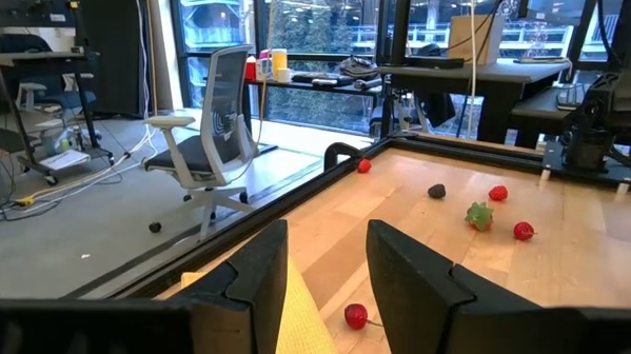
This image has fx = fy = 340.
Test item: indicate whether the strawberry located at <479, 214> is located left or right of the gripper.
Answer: right
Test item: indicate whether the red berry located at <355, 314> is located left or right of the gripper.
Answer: right
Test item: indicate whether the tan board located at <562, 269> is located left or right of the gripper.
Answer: right
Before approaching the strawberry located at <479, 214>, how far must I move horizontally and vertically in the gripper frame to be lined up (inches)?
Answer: 9.4 in to the right; 6.0 in down
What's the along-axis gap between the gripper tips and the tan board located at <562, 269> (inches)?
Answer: 9.3 in
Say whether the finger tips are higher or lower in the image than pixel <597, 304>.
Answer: higher
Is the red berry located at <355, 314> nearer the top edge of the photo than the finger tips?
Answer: no
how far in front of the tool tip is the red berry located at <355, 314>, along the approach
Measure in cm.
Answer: 15.5 cm
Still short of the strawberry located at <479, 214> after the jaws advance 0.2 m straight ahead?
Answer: yes
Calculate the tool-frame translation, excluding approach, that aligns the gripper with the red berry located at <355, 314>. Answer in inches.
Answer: 1.7 in to the right; 6.7 in down
